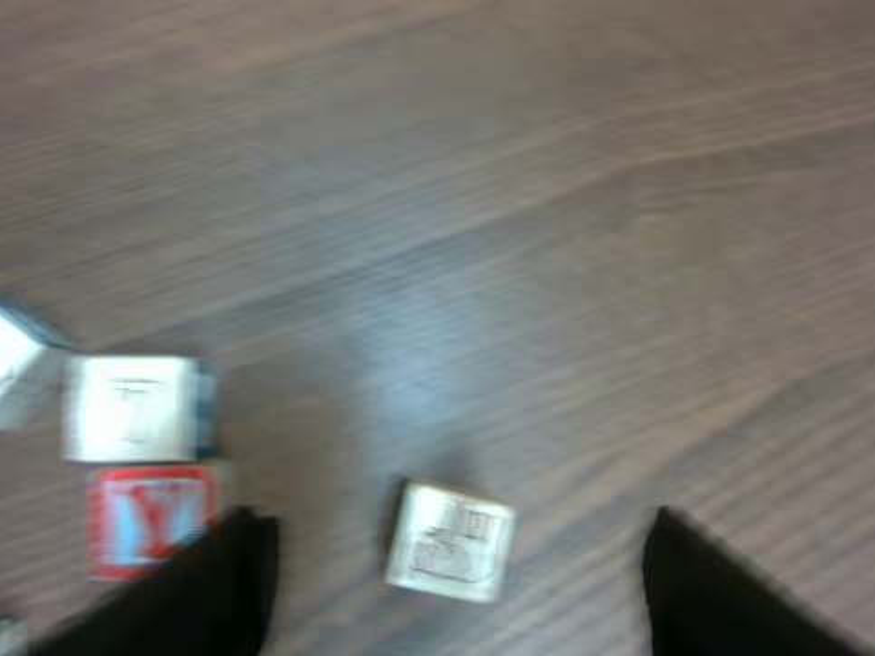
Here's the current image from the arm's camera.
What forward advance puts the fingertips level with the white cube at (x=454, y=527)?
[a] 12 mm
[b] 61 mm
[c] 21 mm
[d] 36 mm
b
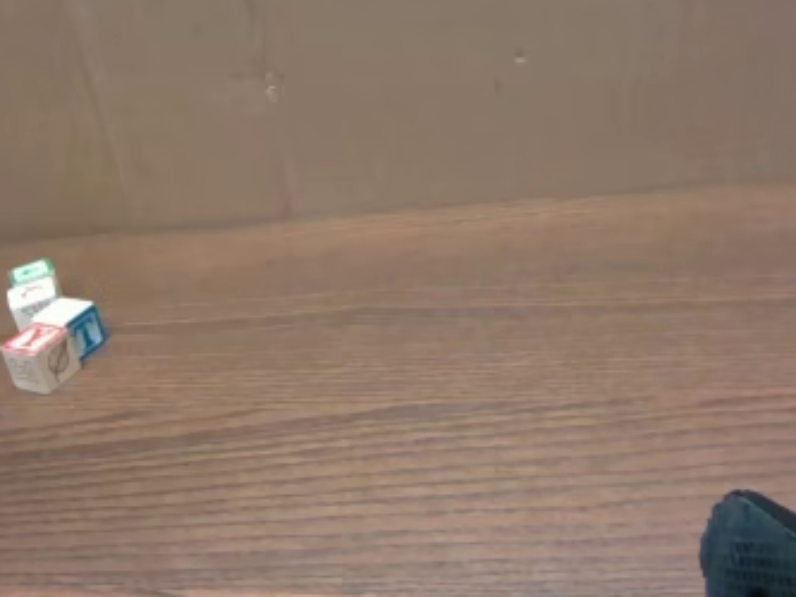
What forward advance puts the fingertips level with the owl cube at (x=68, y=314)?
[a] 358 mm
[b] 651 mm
a
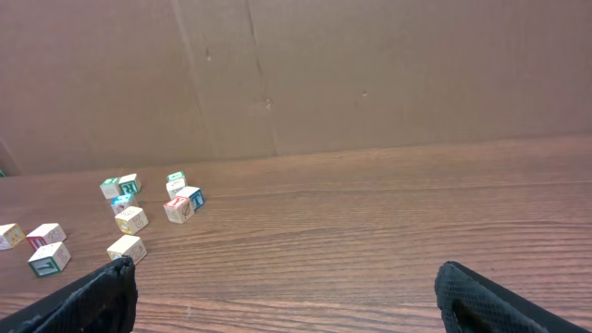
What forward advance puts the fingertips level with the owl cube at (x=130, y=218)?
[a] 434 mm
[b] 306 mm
b
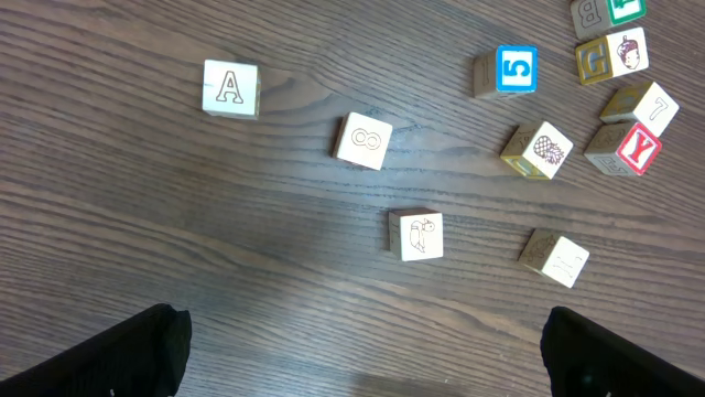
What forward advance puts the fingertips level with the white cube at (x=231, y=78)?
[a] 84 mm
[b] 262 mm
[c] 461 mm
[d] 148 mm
d
